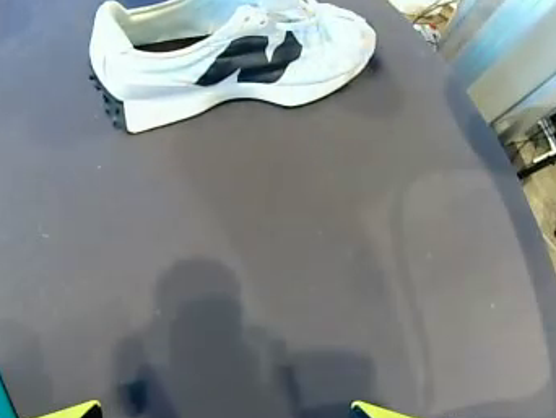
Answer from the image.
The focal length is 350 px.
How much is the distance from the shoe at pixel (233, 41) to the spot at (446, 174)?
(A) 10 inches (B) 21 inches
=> (A) 10 inches
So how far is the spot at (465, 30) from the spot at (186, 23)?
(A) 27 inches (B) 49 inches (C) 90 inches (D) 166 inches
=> (A) 27 inches
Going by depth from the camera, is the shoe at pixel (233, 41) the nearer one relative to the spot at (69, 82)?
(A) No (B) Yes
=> (B) Yes
